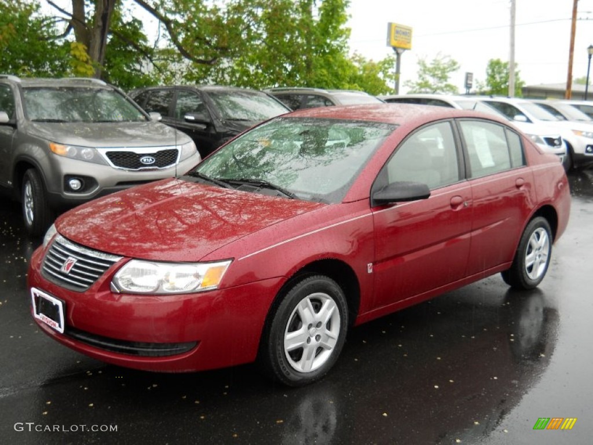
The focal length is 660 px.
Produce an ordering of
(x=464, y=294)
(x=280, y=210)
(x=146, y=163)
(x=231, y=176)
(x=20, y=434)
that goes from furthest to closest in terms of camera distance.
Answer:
1. (x=146, y=163)
2. (x=464, y=294)
3. (x=231, y=176)
4. (x=280, y=210)
5. (x=20, y=434)

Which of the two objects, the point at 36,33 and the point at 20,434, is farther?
the point at 36,33

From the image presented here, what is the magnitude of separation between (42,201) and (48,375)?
3676 millimetres

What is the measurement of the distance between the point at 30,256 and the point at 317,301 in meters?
3.86

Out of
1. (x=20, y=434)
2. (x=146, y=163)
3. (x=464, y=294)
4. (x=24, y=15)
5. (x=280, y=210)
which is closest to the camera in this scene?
(x=20, y=434)

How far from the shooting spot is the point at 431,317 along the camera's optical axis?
522cm

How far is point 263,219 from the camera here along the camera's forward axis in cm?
380

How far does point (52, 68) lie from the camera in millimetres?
15594

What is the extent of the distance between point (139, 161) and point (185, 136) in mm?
991

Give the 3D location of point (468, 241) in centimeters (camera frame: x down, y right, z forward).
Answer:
(14, 126, 486)

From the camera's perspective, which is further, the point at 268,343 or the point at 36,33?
the point at 36,33

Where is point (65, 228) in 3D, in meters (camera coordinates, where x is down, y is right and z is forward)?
(0.03, -1.40, 4.02)

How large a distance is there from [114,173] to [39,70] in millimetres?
9736

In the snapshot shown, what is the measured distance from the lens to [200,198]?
4.31 meters

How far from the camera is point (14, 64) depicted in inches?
596

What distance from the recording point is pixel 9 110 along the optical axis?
8.23 meters

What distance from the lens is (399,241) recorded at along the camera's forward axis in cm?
430

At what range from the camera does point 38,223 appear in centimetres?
723

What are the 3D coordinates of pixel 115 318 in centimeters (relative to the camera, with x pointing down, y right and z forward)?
(49, -92, 338)

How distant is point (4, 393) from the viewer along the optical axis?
3.73 metres

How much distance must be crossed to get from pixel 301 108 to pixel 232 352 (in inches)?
379

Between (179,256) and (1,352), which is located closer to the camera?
(179,256)

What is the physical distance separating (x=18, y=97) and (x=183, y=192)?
4628 millimetres
